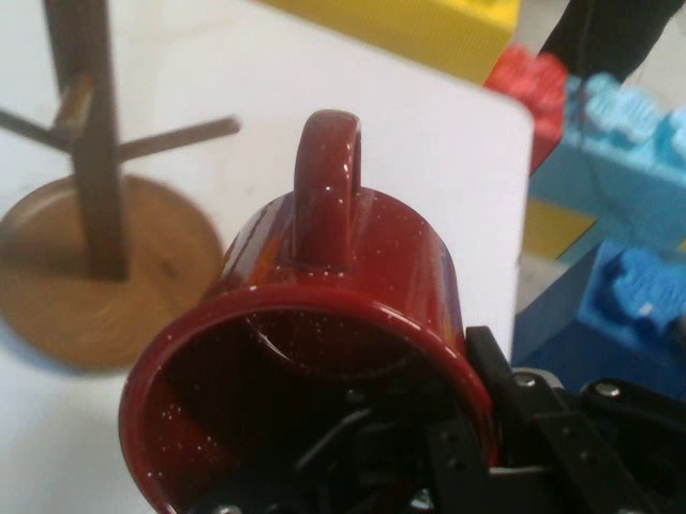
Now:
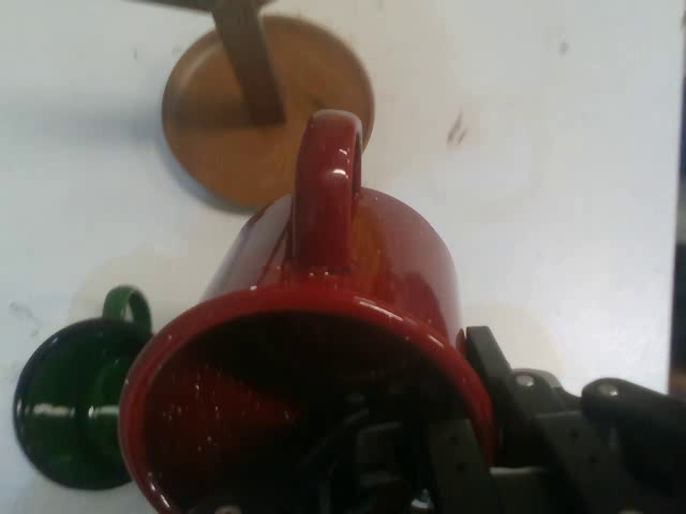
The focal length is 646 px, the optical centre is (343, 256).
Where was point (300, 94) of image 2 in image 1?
[150, 256]
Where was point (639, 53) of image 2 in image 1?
[475, 281]
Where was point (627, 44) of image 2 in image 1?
[466, 271]
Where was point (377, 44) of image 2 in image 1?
[239, 225]
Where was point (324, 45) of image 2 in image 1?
[185, 214]
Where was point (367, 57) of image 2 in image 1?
[227, 235]
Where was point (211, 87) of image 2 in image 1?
[53, 231]
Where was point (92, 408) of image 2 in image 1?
out of view
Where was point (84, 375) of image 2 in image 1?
out of view
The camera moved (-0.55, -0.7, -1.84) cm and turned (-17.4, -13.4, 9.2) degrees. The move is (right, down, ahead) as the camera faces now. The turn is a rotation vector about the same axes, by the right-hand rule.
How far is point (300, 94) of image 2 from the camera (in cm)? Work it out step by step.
In image 1: (150, 256)
Lens distortion: small
Without the rotation = (150, 256) rotated by (17.4, 13.4, -9.2) degrees = (289, 77)
Shift in y = 77 − 94 = -17 px
Pixels from centre = 77 − 256 = -179 px
Depth = (focal length × move down − pixels from centre × move ahead) / shift = (646 × (-0.7) − (-179) × (-1.84)) / (-17) = (-452.2 − 329.36) / (-17) = -781.56 / (-17) = 46.0 cm
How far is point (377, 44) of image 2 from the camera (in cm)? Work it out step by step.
In image 1: (239, 225)
Lens distortion: small
Without the rotation = (239, 225) rotated by (17.4, 13.4, -9.2) degrees = (370, 26)
Shift in y = 26 − 44 = -18 px
Pixels from centre = 26 − 256 = -230 px
Depth = (focal length × move down − pixels from centre × move ahead) / shift = (646 × (-0.7) − (-230) × (-1.84)) / (-18) = (-452.2 − 423.2) / (-18) = -875.4 / (-18) = 48.6 cm
